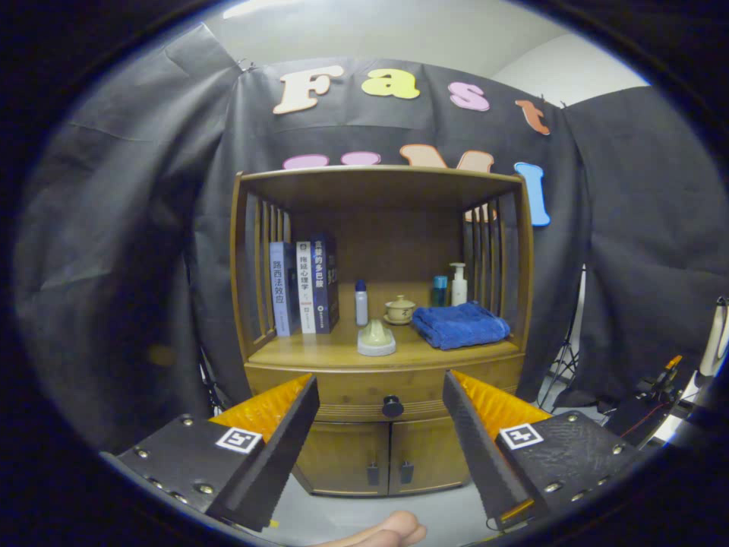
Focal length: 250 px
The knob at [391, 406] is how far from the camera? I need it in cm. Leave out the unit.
36.4

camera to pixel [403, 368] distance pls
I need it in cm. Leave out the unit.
39.3

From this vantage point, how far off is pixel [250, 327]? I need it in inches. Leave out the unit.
17.0

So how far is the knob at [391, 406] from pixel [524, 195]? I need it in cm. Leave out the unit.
51.9

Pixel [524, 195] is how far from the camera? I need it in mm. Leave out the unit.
397

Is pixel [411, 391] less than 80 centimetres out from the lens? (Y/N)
Y.

